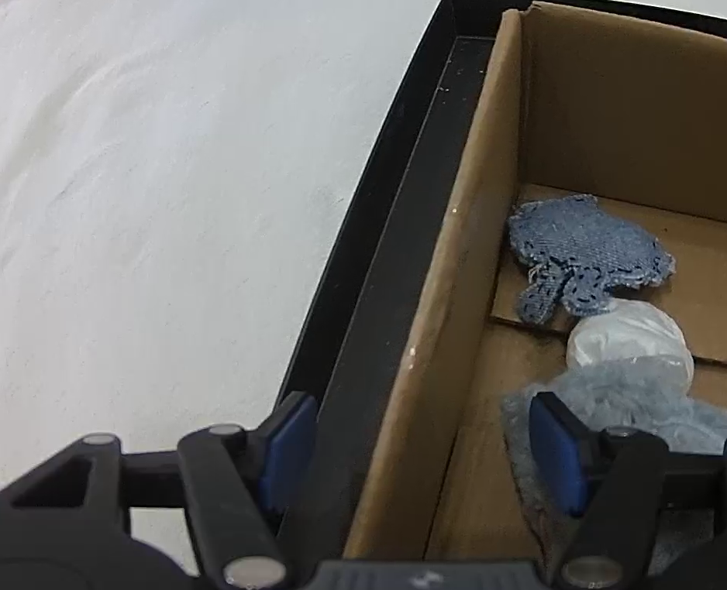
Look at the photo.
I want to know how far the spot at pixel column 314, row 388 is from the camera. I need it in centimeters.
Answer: 21.8
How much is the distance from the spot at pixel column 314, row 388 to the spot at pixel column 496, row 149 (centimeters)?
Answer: 11.3
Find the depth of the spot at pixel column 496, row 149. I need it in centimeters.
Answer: 15.4
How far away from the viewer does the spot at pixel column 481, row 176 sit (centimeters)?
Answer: 13.9
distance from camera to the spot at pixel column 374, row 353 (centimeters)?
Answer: 22.8
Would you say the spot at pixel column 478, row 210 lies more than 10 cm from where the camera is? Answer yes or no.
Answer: yes
